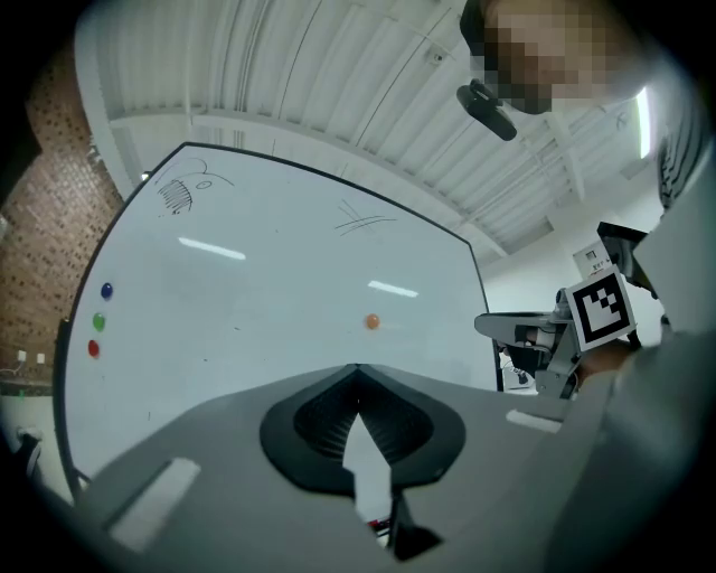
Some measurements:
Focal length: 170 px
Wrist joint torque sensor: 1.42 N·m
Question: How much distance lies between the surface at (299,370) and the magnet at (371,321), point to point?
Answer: 17.1 centimetres

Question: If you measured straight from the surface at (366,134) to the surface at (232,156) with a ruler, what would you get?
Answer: 146.0 centimetres

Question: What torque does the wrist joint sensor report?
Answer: 1.42 N·m

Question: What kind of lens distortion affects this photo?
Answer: The photo has strong fisheye distortion that makes straight edges look curved and leaves the corners dark.

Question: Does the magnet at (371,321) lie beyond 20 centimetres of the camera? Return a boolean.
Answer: true

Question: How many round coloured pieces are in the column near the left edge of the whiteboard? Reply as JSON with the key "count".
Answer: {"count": 3}

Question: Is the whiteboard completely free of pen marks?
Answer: No, there are dark pen marks on it.

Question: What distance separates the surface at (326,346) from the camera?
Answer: 29.0 centimetres

